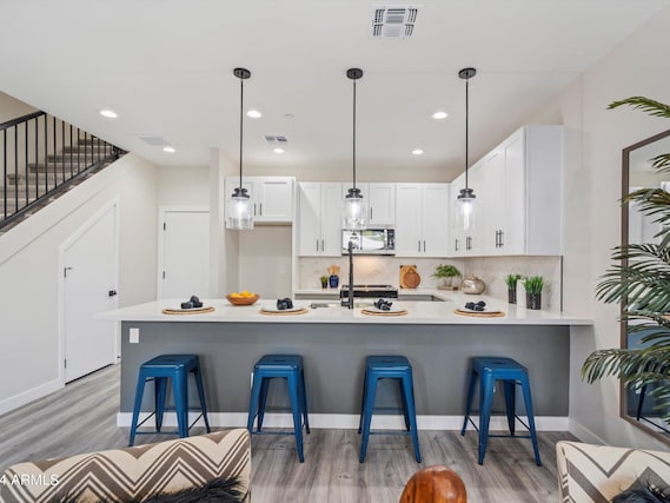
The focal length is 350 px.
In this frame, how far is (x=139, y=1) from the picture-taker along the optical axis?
6.63 feet

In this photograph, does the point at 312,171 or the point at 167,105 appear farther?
the point at 312,171

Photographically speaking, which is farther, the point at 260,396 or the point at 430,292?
the point at 430,292

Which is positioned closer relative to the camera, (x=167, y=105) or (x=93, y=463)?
(x=93, y=463)

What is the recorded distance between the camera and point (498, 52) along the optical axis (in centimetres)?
237

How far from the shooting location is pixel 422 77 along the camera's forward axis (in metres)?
2.71

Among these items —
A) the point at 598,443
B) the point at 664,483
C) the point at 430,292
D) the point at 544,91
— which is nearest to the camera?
the point at 664,483

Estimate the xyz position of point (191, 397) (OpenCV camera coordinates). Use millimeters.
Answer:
(-1178, 1205, 2980)

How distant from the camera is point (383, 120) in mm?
3579

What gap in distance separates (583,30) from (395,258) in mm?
3615

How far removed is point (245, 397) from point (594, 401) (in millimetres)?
2662

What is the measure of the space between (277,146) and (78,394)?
3392 mm

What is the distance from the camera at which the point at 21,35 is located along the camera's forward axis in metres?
2.37

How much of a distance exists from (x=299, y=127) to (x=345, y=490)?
3261 mm

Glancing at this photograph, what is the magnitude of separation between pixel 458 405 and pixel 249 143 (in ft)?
11.8

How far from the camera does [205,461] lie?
119cm

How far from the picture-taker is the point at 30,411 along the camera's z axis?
3.29 m

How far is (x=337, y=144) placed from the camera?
4316mm

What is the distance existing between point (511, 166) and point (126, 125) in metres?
3.91

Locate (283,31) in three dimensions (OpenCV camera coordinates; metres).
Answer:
(-0.32, -1.38, 2.24)

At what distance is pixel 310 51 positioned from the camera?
2.44 meters

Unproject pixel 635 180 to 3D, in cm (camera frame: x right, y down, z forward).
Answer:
(185, -43, 209)

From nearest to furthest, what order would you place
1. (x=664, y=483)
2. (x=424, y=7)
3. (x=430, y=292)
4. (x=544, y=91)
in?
1. (x=664, y=483)
2. (x=424, y=7)
3. (x=544, y=91)
4. (x=430, y=292)
